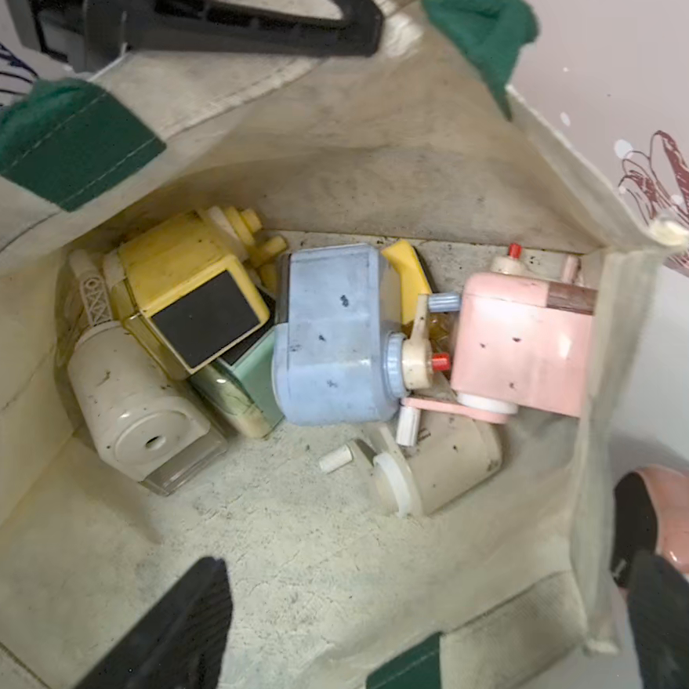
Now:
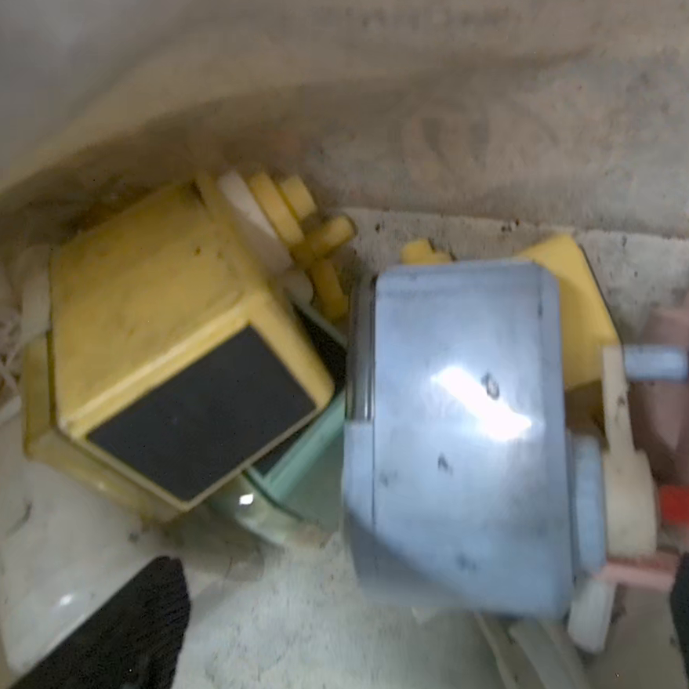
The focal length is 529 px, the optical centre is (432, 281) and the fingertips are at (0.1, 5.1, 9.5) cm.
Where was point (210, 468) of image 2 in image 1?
[205, 349]
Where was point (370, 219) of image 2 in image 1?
[297, 238]
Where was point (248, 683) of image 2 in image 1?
[219, 509]
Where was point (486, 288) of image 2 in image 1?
[343, 256]
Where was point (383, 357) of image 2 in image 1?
[293, 291]
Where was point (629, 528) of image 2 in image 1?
[413, 368]
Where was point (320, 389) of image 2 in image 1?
[261, 312]
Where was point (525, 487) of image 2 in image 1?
[358, 344]
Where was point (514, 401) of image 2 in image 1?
[354, 306]
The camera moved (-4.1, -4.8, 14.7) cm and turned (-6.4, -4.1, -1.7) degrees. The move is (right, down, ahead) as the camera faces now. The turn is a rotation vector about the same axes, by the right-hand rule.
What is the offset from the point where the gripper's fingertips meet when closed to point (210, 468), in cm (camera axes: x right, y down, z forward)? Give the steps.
Match in image 1: (205, 349)
Lens distortion: small
With the camera's turn undone = (205, 349) rotated by (6.4, 4.1, 1.7) degrees = (249, 283)
Parallax in y = 283 − 468 = -185 px
Pixels from centre = 283 − 281 = 2 px
Depth = (focal length × move down − pixels from centre × move ahead) ÷ parallax = (529 × (-4.8) − 2 × 14.7) ÷ (-185) = (-2539.2 − 29.4) ÷ (-185) = -2568.6 ÷ (-185) = 13.9 cm
Right of the camera ≈ -5.8 cm
Down from the camera ≈ 4.6 cm
Offset = (right, down, depth) − fingertips = (-5.8, 4.6, 13.9) − (0.1, 5.1, 9.5) = (-5.9, -0.5, 4.4) cm
Between the fingers? no
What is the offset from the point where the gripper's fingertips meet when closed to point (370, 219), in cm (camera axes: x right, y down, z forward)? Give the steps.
Match in image 1: (297, 238)
Lens distortion: small
With the camera's turn undone = (297, 238) rotated by (6.4, 4.1, 1.7) degrees = (337, 175)
Parallax in y = 175 − 219 = -44 px
Pixels from centre = 175 − 281 = -106 px
Depth = (focal length × move down − pixels from centre × move ahead) ÷ parallax = (529 × (-4.8) − (-106) × 14.7) ÷ (-44) = (-2539.2 − (-1558.2)) ÷ (-44) = -981 ÷ (-44) = 22.3 cm
Right of the camera ≈ -2.6 cm
Down from the camera ≈ -2.4 cm
Offset = (right, down, depth) − fingertips = (-2.6, -2.4, 22.3) − (0.1, 5.1, 9.5) = (-2.7, -7.5, 12.8) cm
Between the fingers? no
